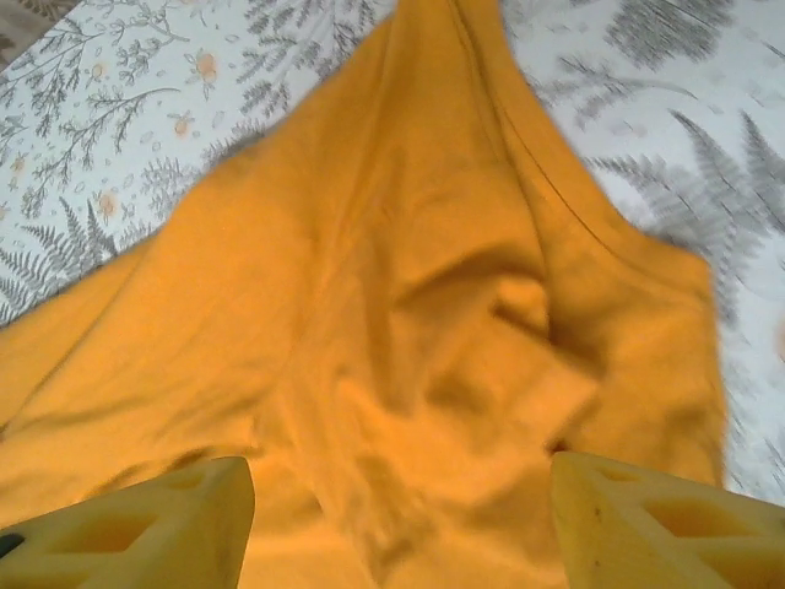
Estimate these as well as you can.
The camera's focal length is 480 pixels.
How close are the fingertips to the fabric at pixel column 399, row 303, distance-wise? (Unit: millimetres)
~149 mm
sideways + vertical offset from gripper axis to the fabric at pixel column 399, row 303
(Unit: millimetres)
1 mm right, 34 mm down
